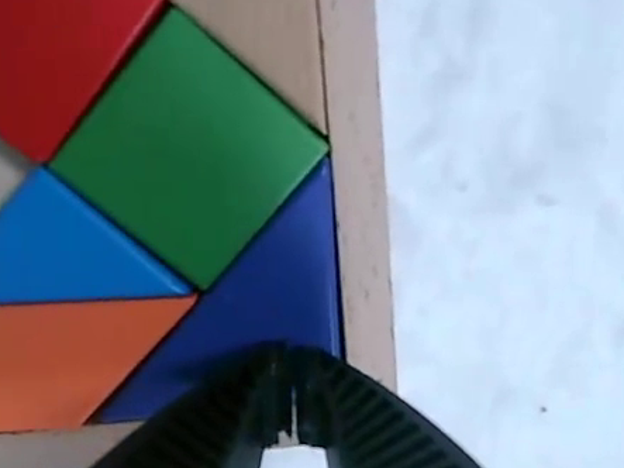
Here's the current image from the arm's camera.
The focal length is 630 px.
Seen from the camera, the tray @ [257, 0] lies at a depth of 0.105 m.
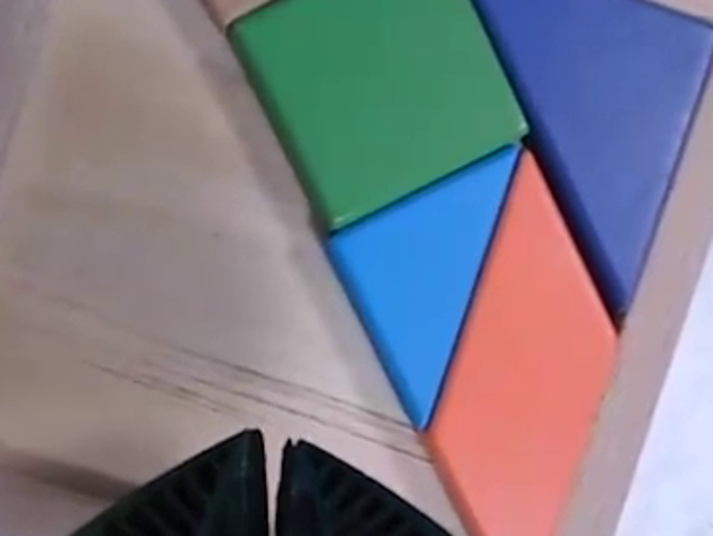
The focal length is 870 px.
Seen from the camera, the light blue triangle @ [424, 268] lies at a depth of 0.136 m.
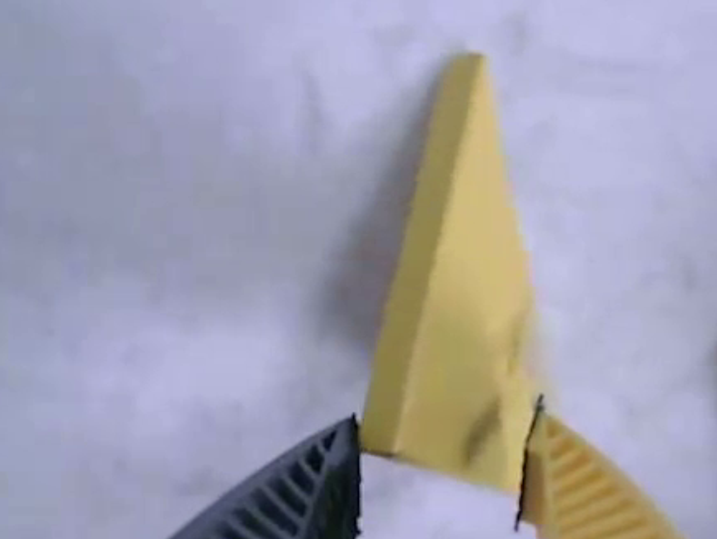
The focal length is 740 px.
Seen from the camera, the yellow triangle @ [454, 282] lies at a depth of 0.121 m.
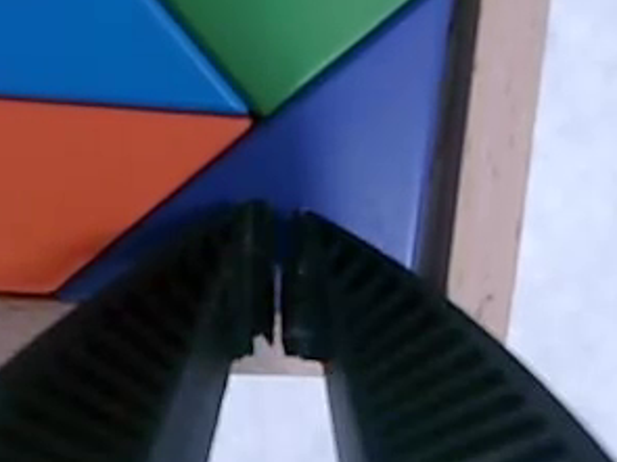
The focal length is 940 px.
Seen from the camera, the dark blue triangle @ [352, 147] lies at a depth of 0.122 m.
